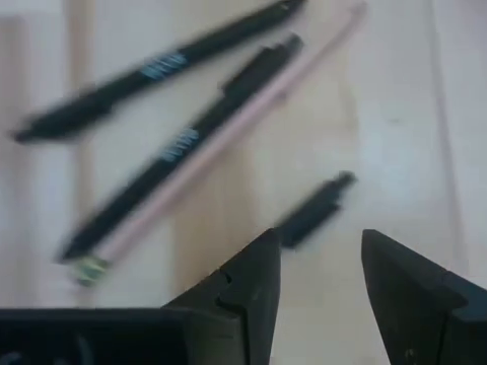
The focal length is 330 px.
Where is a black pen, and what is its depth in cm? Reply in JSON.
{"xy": [251, 80], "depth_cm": 14.9}
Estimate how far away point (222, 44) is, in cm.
15.1
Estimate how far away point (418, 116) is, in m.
0.157
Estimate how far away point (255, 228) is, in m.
0.151
